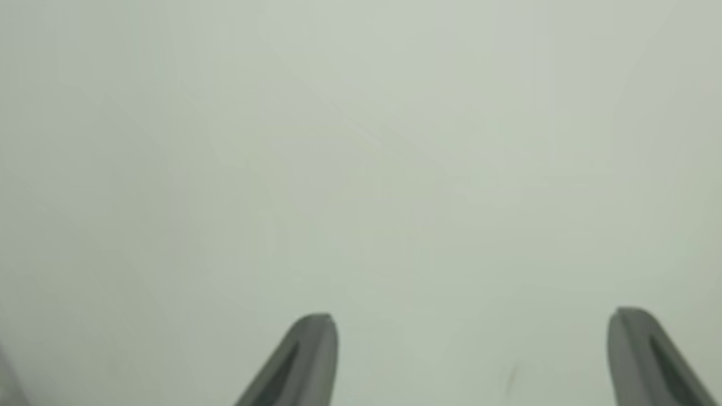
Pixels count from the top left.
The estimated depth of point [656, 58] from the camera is 52.7 cm.
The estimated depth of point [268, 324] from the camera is 73.2 cm.
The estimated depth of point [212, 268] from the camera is 72.5 cm.
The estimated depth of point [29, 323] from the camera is 82.7 cm.
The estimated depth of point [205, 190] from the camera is 69.1 cm.
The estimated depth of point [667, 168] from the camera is 55.4 cm.
